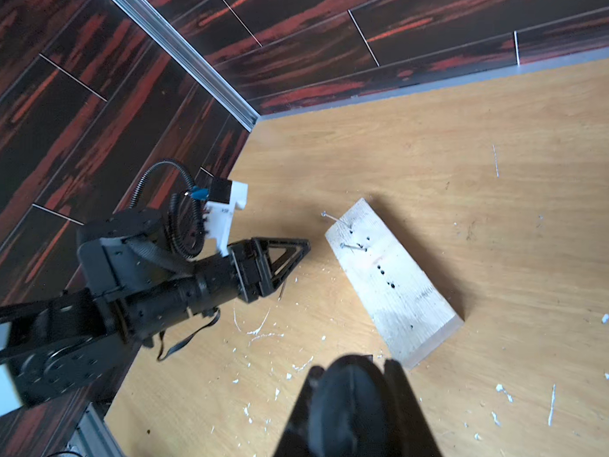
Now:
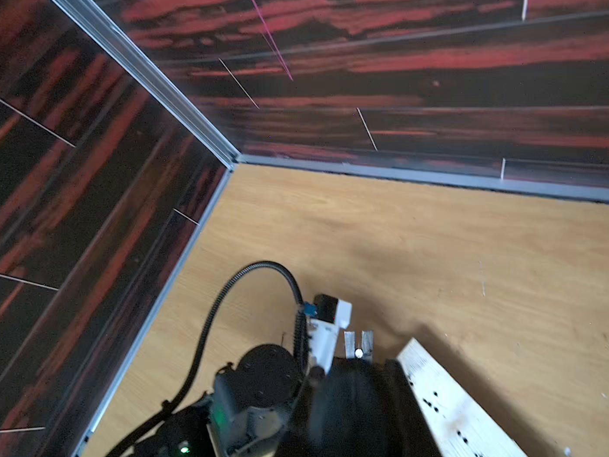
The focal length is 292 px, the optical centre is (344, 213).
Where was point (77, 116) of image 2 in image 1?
[107, 74]
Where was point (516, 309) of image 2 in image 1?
[536, 182]
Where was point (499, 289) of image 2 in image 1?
[515, 167]
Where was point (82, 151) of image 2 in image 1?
[113, 106]
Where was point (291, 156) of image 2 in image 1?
[303, 104]
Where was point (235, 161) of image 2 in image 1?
[255, 123]
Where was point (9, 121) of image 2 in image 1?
[50, 74]
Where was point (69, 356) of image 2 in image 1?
hidden
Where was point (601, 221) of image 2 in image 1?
out of view
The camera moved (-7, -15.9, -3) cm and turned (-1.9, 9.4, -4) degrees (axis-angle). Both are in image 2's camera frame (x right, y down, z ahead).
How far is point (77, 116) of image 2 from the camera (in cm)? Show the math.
Same point in image 1: (107, 74)
Lens distortion: small, but non-square pixels can throw off triangulation
Depth ≈ 54.3 cm
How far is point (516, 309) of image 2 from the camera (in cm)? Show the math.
Same point in image 1: (536, 182)
Lens distortion: small, but non-square pixels can throw off triangulation
Depth ≈ 41.1 cm
